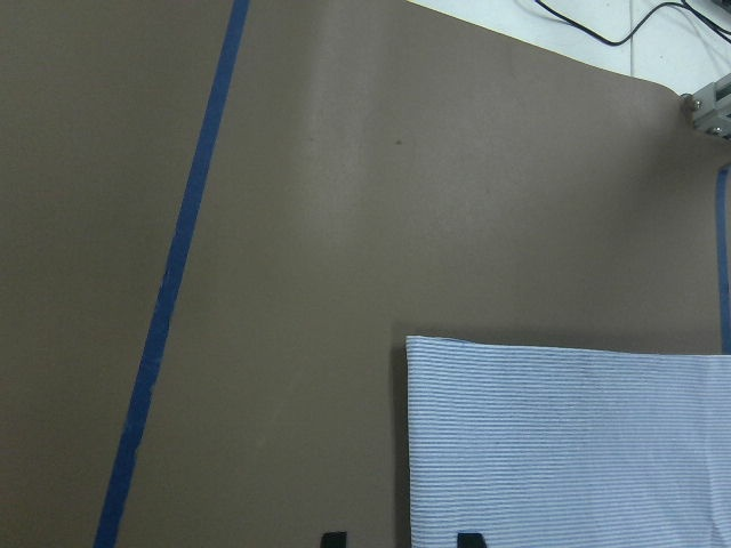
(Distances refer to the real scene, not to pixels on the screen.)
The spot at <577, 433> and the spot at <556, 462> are 0.025 m apart.
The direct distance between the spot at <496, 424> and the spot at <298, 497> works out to 0.127 m.
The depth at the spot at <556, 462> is 0.332 m.
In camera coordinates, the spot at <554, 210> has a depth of 0.382 m.
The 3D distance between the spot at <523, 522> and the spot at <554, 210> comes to 0.209 m.
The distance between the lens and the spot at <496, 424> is 0.329 m.
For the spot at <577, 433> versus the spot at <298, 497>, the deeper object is the spot at <577, 433>.
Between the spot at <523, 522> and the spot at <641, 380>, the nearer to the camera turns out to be the spot at <523, 522>.
